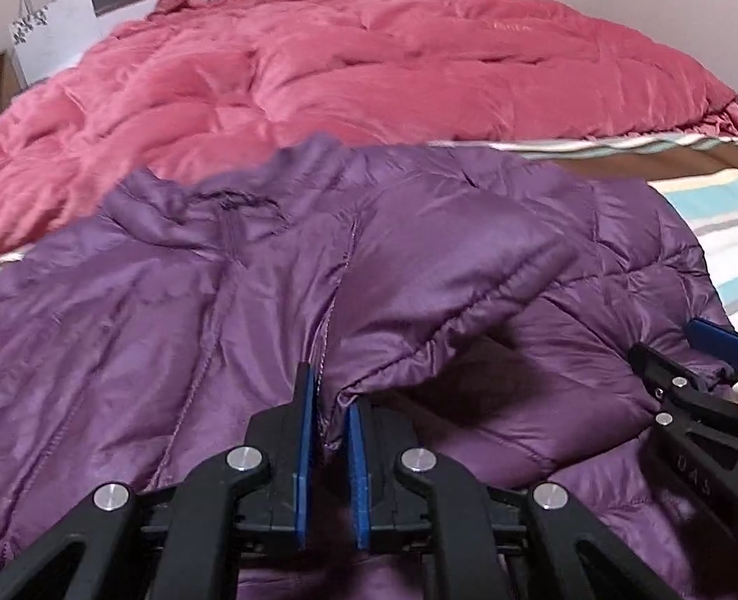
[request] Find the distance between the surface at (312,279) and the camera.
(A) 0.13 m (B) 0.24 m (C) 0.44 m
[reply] B
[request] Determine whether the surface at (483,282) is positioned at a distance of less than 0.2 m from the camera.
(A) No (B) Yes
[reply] B
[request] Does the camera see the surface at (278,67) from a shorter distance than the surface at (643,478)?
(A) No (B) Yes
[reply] A
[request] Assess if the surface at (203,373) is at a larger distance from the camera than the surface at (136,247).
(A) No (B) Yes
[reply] A
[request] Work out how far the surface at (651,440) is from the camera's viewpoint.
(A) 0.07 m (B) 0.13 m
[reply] B
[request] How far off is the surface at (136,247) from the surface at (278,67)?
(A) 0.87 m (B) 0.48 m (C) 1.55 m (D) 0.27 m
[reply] B
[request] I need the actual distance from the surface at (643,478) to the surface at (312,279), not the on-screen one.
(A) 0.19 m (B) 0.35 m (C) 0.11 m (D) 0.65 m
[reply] A
